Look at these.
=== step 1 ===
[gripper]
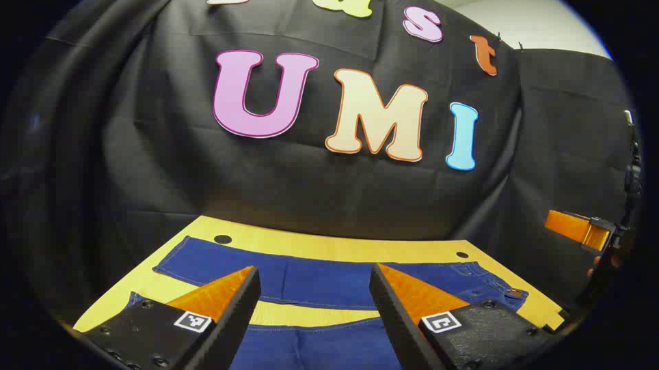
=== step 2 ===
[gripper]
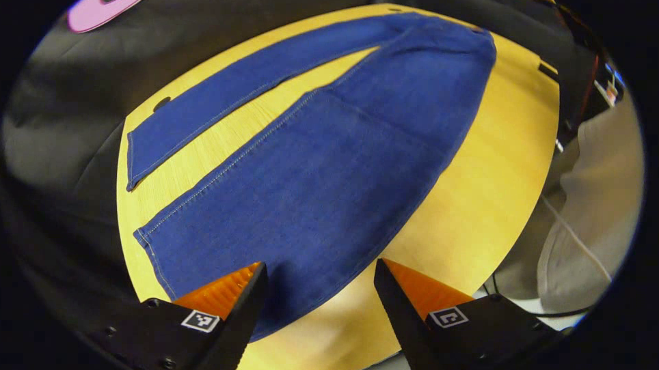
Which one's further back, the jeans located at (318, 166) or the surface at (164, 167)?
the surface at (164, 167)
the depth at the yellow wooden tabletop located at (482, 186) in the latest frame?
around 17.7cm
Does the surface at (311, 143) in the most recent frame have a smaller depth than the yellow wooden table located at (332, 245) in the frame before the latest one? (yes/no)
yes
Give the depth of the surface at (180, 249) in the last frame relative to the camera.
around 17.4cm
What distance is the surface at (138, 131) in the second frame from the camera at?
around 28.4cm
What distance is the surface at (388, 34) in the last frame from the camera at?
around 33.6cm
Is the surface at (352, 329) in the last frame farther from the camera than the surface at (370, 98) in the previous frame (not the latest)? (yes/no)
no
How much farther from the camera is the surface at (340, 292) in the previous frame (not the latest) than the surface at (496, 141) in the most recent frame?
22.8cm
